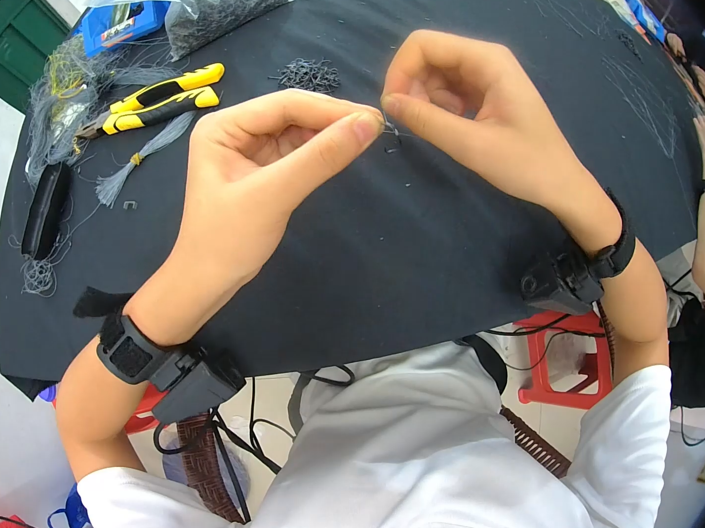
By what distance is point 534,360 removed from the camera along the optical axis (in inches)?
31.87

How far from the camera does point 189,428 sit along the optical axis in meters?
0.248

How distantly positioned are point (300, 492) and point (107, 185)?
322 mm

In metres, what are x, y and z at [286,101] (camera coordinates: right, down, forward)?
(-0.026, -0.070, 0.113)

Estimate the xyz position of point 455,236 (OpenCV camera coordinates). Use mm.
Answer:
(73, -19, 202)

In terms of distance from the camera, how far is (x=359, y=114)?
0.115 metres

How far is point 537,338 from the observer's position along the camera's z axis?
0.790 metres

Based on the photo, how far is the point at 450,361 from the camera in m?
0.339

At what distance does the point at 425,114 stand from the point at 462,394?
31.4 cm

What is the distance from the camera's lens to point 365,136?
118 mm

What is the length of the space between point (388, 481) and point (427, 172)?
0.761 ft

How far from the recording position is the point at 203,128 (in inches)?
4.48

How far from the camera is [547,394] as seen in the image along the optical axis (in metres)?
0.761

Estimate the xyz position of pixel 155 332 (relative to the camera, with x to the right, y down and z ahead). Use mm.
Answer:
(-100, 36, 128)

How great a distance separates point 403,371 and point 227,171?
0.918 ft

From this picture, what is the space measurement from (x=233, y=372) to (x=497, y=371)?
1.149 feet

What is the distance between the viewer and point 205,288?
0.414 feet

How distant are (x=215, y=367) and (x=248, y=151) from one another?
124 millimetres
